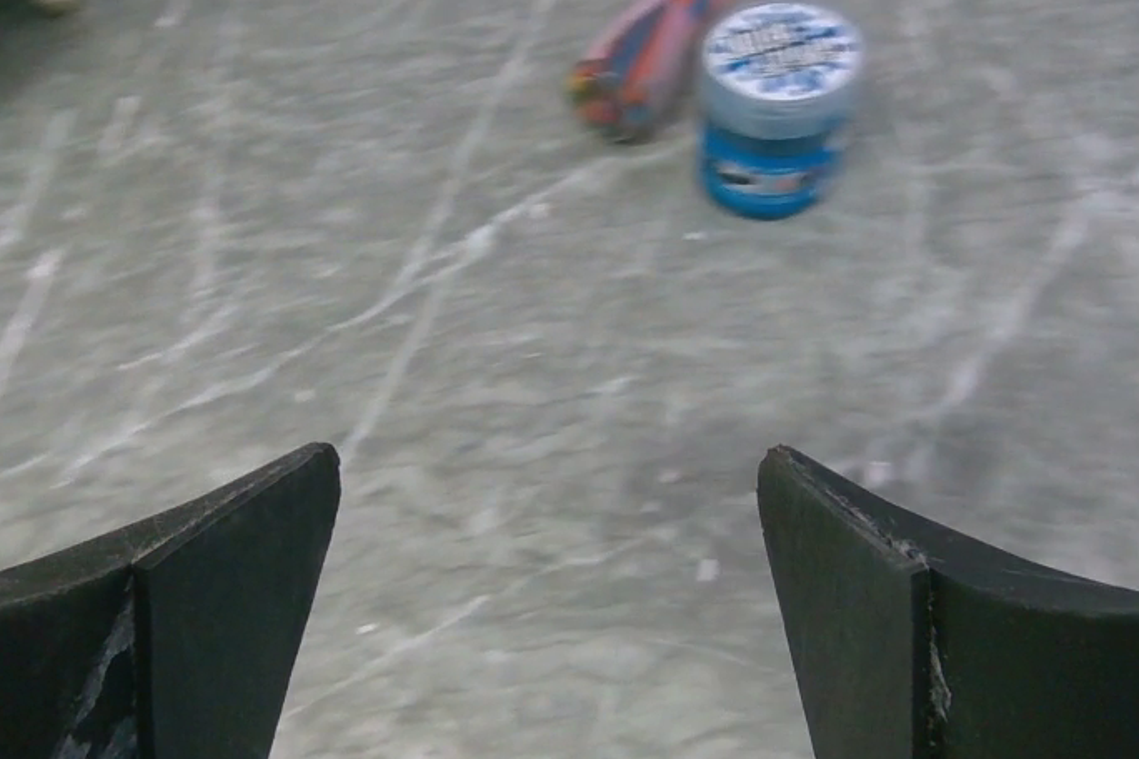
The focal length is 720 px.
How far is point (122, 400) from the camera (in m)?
0.331
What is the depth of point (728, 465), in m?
0.285
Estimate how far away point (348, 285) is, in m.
0.347
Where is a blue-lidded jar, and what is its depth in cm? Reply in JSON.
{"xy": [781, 52], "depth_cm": 29.0}
